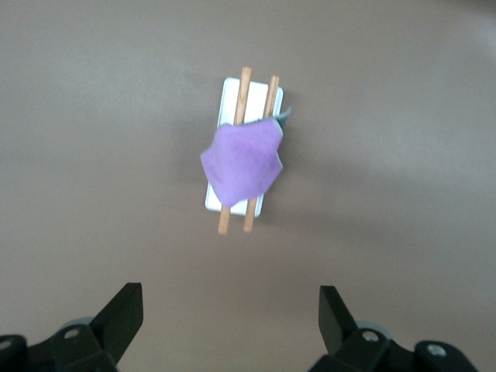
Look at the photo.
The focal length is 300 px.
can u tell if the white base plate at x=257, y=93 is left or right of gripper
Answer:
right
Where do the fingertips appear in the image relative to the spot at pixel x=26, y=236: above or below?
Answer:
below
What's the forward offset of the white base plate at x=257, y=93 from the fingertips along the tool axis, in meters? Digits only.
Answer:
0.385
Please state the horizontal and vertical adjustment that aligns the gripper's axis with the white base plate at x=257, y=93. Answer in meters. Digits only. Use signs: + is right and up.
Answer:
[0.022, 0.199]
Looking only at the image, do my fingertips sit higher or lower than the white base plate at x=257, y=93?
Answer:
lower
